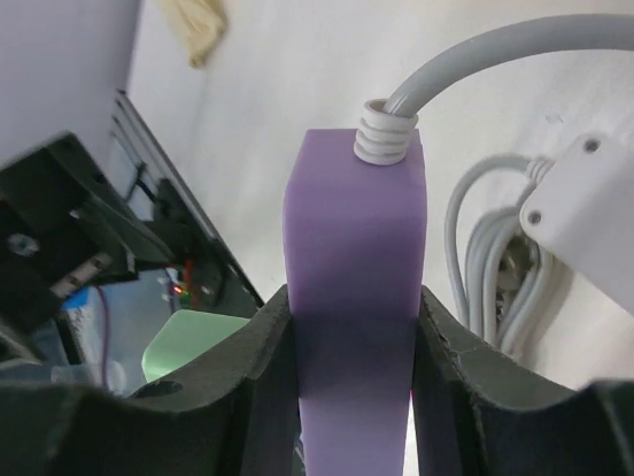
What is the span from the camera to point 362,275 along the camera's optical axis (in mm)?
109

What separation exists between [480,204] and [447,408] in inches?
9.95

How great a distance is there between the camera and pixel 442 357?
0.292 ft

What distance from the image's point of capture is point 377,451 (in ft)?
0.450

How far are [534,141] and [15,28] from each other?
0.694 metres

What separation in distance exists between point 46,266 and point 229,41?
0.298 meters

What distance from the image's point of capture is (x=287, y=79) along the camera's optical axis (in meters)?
0.457

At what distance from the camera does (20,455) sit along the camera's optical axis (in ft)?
0.111

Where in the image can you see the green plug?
[183, 347]

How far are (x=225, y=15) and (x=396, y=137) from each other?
0.488m

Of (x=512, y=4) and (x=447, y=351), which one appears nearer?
(x=447, y=351)

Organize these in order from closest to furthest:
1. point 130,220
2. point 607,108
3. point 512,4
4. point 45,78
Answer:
1. point 607,108
2. point 512,4
3. point 130,220
4. point 45,78

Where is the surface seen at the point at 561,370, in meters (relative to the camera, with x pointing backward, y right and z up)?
(-0.277, 0.142, -0.077)

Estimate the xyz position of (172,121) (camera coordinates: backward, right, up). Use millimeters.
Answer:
(-657, -184, 150)

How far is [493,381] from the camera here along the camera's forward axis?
0.075 metres

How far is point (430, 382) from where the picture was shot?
9.7cm

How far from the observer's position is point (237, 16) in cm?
51.4
